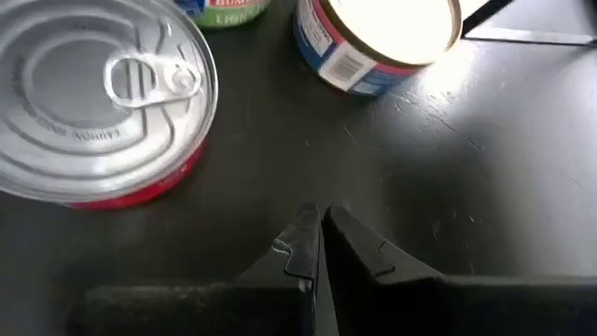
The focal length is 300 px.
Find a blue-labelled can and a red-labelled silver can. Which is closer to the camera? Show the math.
Blue-labelled can: pixel (373, 38), depth: about 13.8 cm
Red-labelled silver can: pixel (94, 93), depth: about 10.0 cm
Depths: 10.0 < 13.8
Answer: red-labelled silver can
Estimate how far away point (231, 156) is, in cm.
14.5
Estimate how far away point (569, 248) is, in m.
0.21
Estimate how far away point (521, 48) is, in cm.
25.5
